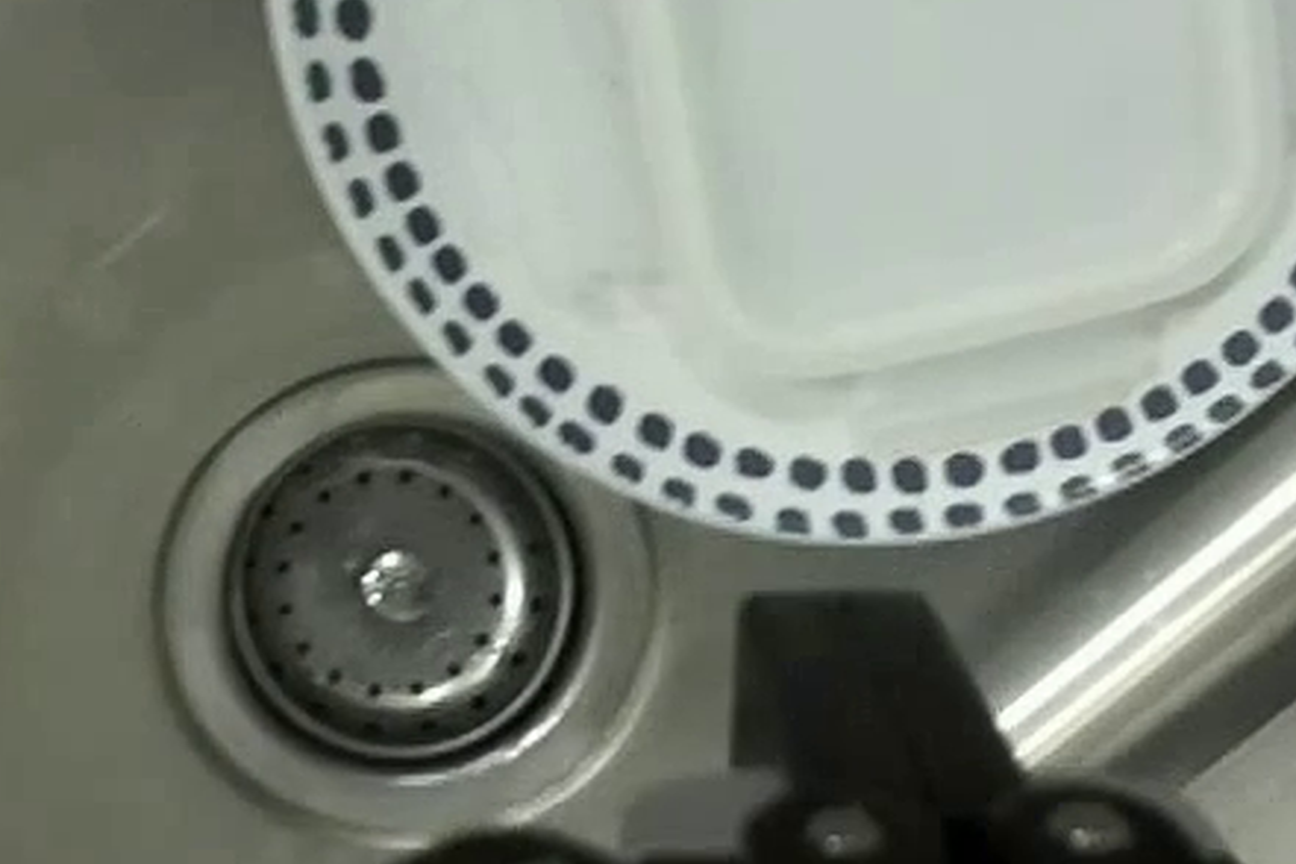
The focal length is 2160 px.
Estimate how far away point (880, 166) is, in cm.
46.2
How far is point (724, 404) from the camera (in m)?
0.475
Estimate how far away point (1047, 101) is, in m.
0.461
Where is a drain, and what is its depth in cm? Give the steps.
Position in the image: (404, 574)
Edge pixels: (233, 593), (577, 593)
Span in the image = 577 - 233 = 344 px
Actual span: about 7.9 cm
Depth = focal length * actual span / span in the image = 2160 * 7.9 / 344 = 49.6 cm
